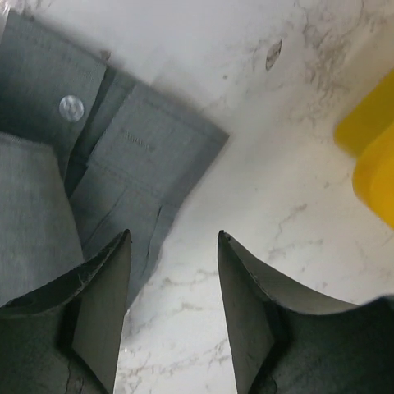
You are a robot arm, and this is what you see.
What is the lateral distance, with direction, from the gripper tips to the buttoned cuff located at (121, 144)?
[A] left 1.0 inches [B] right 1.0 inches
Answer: [A] left 1.0 inches
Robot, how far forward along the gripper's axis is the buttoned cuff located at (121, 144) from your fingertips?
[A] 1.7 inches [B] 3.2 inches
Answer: [A] 1.7 inches
